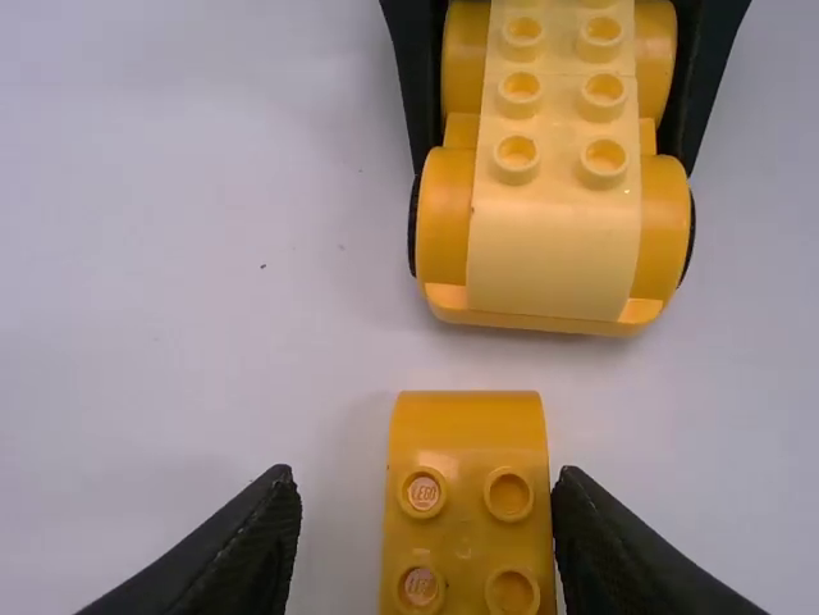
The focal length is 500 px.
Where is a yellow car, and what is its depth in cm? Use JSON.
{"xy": [553, 245], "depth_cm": 10.1}
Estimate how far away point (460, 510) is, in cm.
8.8
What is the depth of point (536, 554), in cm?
8.6
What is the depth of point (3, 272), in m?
0.155
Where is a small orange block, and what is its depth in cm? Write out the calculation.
Position in the image: (467, 429)
Edge pixels: (385, 503), (550, 503)
Apparent size = 550 − 385 = 165 px
Physical size ≈ 3.0 cm
Depth = focal length × physical size ÷ apparent size = 500 × 3.0 ÷ 165 = 9.1 cm
